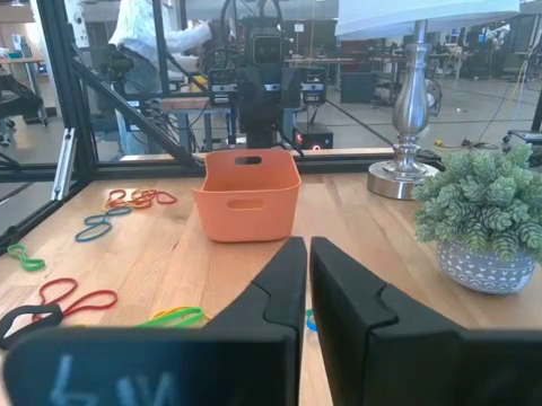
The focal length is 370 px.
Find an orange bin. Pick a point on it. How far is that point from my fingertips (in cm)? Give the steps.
Where the fingertips would meet: at (306, 265), depth ≈ 10.9 cm
Orange bin: at (246, 196), depth ≈ 45.3 cm
Forward = object depth - fingertip depth = 45.3 - 10.9 = 34.4 cm
Right of the fingertips ≈ -4.0 cm
Down from the fingertips ≈ -2.6 cm
Total distance = √(forward² + right² + down²) = √(34.4² + (-4.0)² + (-2.6)²) = 34.7 cm
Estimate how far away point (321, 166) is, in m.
0.77
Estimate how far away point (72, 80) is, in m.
0.68
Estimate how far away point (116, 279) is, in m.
0.42
